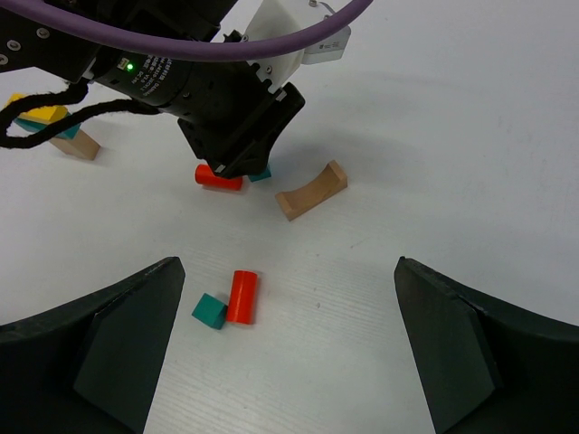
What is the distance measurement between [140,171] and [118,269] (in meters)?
0.127

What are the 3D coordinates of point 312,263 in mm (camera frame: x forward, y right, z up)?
(362, 27, -48)

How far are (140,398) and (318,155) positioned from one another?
0.334 meters

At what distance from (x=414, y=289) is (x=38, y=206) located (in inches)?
19.58

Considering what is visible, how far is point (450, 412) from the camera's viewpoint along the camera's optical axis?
97 mm

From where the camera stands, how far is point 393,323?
327 millimetres

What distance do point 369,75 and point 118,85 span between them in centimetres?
32.1

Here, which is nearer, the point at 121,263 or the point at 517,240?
the point at 517,240

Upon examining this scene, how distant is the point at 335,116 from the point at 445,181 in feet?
0.481

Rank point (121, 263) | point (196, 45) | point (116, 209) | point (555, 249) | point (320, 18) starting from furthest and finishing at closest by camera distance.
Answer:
point (116, 209) > point (121, 263) > point (555, 249) > point (320, 18) > point (196, 45)

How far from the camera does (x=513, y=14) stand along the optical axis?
1.420ft

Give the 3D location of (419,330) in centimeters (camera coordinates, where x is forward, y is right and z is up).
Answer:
(12.0, 4.5, -3.9)

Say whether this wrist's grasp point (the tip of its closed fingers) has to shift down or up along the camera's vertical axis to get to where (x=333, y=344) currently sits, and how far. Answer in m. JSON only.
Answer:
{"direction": "down", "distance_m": 0.099}

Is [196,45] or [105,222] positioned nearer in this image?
[196,45]

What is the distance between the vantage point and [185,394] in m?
0.337

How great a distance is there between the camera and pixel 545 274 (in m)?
0.318

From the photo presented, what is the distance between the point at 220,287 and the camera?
371 mm

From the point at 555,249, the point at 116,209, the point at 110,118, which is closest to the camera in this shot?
the point at 555,249

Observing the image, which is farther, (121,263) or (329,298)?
(121,263)

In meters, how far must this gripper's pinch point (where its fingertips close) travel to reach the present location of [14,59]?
0.155

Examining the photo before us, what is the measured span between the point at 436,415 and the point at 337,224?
0.271 meters

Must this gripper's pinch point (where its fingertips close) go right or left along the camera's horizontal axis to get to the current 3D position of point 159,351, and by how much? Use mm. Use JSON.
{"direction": "left", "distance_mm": 45}

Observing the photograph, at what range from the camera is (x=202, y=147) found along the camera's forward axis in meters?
0.300

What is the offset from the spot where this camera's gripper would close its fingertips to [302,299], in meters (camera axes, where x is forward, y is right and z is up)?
(0.201, 0.016, -0.062)

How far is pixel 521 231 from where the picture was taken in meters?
0.336

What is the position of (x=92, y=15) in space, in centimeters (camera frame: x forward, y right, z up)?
(17.5, -9.6, 10.0)

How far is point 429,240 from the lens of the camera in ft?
1.144
